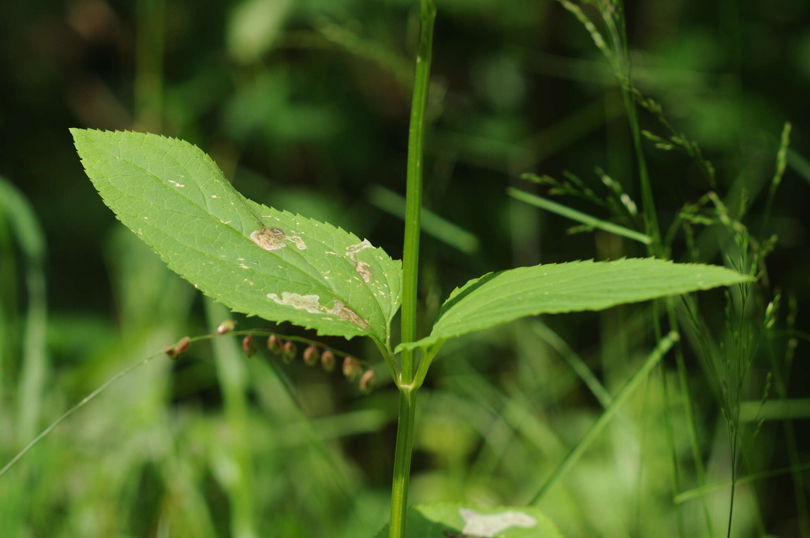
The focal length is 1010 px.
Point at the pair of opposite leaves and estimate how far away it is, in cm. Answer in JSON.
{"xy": [328, 255], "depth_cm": 25.9}
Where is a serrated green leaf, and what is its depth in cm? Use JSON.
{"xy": [567, 292], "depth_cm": 22.4}
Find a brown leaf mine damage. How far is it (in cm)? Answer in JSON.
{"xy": [317, 308], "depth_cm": 24.5}
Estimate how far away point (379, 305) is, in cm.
25.4
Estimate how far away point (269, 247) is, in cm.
25.2
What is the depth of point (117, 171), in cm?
25.4
